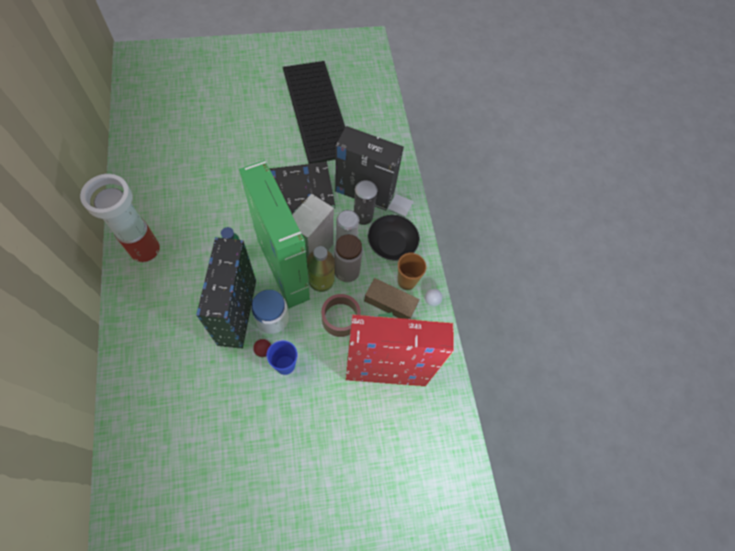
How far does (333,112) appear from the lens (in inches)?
58.62

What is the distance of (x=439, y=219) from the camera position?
2.195 m

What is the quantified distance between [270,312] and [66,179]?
52.5 centimetres

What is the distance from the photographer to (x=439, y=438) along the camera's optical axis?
1.151 metres

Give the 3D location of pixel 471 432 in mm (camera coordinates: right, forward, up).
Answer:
(233, 1162, -351)

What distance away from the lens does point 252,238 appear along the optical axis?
1.325 meters

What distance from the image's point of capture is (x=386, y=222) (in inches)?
53.07

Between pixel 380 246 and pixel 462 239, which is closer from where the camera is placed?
pixel 380 246

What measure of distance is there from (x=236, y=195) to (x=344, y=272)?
38.3 centimetres

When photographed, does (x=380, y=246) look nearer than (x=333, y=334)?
No

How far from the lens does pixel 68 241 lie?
1096 mm

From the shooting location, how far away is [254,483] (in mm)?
1088

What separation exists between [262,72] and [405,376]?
1017mm

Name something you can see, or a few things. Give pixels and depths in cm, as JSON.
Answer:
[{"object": "cup", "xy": [282, 356], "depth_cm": 119.9}, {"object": "jar", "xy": [270, 311], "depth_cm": 114.4}]

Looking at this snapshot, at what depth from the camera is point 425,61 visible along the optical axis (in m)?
2.565

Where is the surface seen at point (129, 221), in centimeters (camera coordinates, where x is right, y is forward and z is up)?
(-51.5, 112.0, 11.6)

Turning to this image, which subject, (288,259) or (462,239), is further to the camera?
(462,239)

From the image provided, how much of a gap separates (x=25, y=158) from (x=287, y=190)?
1.931 ft
